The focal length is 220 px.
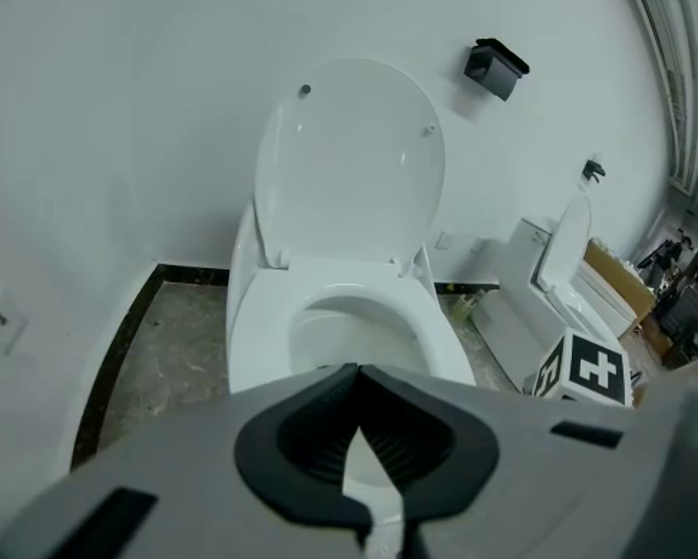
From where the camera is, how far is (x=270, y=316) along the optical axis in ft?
1.028

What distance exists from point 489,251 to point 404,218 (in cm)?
91.8

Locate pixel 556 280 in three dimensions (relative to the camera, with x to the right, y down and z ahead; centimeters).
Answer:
(91.4, 2.1, 72.7)

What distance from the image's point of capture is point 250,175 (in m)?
0.622

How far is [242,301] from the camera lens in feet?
1.029

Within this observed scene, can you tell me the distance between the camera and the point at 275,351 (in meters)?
0.281

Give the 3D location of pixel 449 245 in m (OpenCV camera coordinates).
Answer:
(0.488, -0.160, 0.980)

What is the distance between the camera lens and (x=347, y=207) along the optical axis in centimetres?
39.6

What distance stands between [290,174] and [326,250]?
0.520 feet

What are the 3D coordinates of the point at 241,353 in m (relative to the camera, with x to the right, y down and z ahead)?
(-0.141, 0.098, 0.264)

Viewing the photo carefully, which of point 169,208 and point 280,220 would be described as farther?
point 169,208

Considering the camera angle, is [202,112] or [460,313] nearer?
[202,112]

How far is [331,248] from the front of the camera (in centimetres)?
42.7

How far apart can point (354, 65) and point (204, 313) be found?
86.1 cm

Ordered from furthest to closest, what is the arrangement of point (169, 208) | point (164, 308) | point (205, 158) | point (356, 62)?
point (164, 308), point (169, 208), point (205, 158), point (356, 62)

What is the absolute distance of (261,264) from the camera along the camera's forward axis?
1.257 ft

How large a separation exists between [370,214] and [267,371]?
326 millimetres

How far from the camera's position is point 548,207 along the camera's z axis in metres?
0.933

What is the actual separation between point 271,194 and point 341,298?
0.746ft

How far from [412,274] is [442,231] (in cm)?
55.9

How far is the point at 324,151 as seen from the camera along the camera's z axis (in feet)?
1.099

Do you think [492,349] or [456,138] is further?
[492,349]

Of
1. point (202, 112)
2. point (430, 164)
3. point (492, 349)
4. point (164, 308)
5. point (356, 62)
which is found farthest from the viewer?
point (492, 349)
